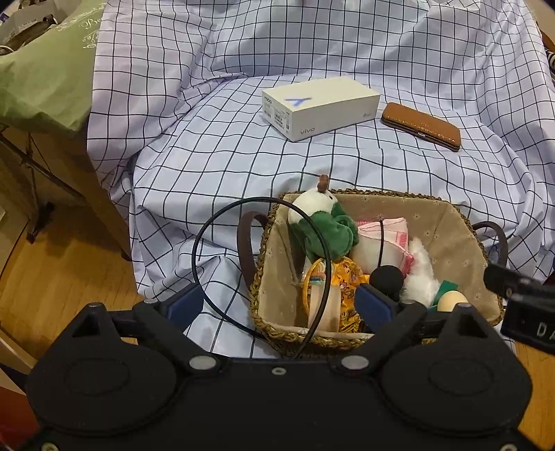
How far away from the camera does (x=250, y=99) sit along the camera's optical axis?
46.4 centimetres

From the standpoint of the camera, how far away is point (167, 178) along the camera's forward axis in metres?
0.335

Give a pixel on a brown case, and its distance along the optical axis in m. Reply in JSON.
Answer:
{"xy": [421, 126], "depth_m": 0.370}

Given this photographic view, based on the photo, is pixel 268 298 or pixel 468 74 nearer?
pixel 268 298

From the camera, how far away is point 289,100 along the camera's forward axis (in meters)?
0.343

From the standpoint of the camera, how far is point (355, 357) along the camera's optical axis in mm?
61

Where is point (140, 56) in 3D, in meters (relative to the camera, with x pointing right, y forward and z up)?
(-0.249, 0.334, 0.302)

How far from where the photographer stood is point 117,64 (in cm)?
29.7

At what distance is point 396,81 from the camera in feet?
1.626

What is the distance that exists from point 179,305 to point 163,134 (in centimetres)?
37.8

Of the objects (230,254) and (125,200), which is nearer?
(230,254)

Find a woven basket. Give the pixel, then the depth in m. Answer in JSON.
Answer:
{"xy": [388, 194], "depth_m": 0.294}

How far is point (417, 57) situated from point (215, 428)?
26.44 inches

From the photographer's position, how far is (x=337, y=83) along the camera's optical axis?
1.283 ft

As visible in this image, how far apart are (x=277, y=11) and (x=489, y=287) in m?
0.601

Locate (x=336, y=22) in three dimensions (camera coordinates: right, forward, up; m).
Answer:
(0.129, 0.448, 0.469)

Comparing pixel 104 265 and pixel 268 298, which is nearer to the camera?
pixel 268 298

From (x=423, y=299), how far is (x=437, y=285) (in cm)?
2.1

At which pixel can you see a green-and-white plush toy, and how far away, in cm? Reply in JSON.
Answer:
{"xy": [322, 222], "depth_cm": 25.0}

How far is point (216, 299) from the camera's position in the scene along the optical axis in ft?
0.805

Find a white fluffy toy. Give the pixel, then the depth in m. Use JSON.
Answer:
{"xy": [420, 273], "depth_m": 0.244}

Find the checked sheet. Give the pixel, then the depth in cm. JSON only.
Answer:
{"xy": [207, 146], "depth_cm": 37.0}

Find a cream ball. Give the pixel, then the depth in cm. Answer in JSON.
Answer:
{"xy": [451, 300], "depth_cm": 18.7}
